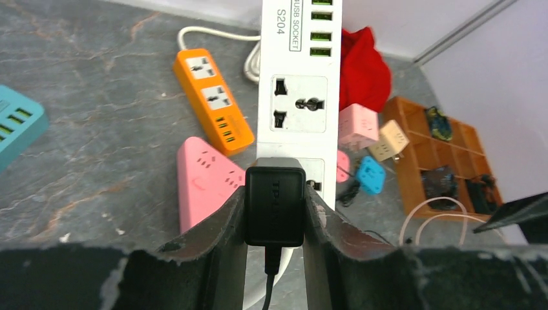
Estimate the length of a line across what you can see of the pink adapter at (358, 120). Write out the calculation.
True span: about 8.6 cm
Edges: (358, 104), (358, 150)
Span in pixels = 150 - 104 = 46 px
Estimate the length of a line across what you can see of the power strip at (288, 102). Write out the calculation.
True span: about 4.9 cm
Edges: (258, 101), (338, 104)
Span in pixels = sqrt((338 - 258)^2 + (104 - 101)^2) = 80 px
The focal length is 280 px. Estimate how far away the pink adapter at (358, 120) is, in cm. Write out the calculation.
Depth = focal length * true span / span in pixels = 280 * 8.6 / 46 = 52.3 cm
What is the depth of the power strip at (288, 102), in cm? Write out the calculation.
Depth = focal length * true span / span in pixels = 280 * 4.9 / 80 = 17.1 cm
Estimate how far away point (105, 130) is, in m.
0.33
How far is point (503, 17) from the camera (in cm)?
72.9
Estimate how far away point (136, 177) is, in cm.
32.4
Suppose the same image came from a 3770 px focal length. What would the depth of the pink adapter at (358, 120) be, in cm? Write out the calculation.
Depth = focal length * true span / span in pixels = 3770 * 8.6 / 46 = 704.8 cm
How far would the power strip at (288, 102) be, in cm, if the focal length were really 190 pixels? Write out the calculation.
Depth = focal length * true span / span in pixels = 190 * 4.9 / 80 = 11.6 cm
